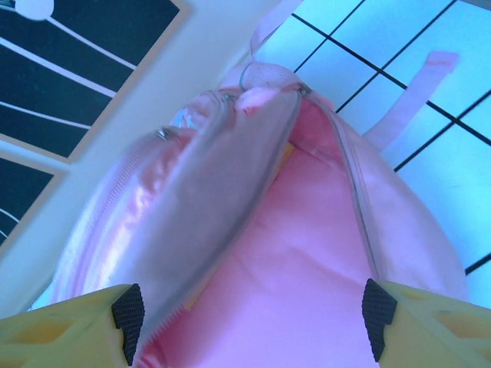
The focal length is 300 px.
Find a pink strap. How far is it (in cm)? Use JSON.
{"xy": [440, 63], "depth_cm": 29.1}
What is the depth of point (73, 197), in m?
0.57
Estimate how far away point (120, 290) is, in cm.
8.4
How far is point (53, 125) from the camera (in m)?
0.47
